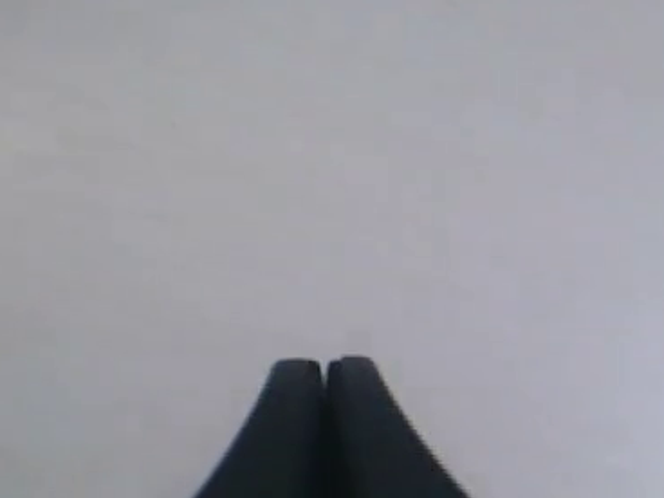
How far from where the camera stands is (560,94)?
1.422 ft

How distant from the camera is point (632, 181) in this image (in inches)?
17.24

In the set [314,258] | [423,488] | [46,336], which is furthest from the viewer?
[314,258]

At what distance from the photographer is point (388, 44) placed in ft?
1.36

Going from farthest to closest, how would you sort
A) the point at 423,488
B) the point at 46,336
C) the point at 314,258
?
the point at 314,258, the point at 46,336, the point at 423,488

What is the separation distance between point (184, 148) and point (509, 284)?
0.16 m

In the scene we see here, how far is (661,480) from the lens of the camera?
42.7 cm

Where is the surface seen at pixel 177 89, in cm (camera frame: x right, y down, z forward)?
(-6.8, -7.1, 38.8)

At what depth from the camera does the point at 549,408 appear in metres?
0.42

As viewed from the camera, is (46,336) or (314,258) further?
(314,258)

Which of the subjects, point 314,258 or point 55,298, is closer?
point 55,298

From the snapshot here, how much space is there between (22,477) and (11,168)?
0.12 metres

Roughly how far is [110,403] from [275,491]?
0.30 metres

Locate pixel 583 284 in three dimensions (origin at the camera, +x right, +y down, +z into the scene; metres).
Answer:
(0.119, 0.016, 0.426)

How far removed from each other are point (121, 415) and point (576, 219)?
22.7 centimetres

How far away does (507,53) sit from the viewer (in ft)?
1.41

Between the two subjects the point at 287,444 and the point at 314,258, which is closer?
the point at 287,444

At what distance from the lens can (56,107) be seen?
0.38 m

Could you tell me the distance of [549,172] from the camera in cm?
42.8

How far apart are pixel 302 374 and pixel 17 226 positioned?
0.935 feet

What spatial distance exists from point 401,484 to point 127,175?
312 mm

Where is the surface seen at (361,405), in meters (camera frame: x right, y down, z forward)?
(0.003, 0.018, 0.103)

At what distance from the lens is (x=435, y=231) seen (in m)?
0.41
